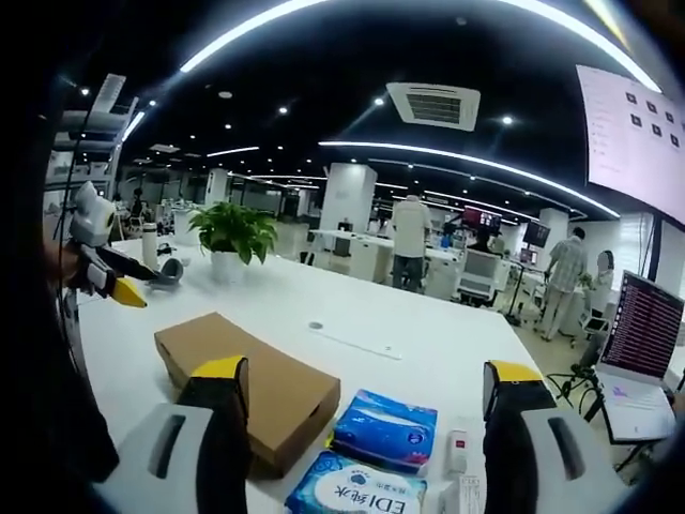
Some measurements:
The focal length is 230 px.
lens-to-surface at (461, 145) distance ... 3.2 metres
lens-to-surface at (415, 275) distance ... 2.8 metres
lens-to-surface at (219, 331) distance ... 0.3 metres
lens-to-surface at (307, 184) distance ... 5.8 metres
